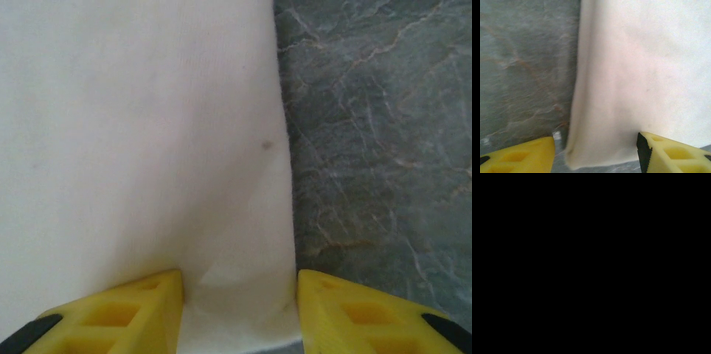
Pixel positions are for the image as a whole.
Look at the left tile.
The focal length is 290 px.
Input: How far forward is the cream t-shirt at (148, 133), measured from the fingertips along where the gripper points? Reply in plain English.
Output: About 20 millimetres.
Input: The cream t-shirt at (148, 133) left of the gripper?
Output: Yep
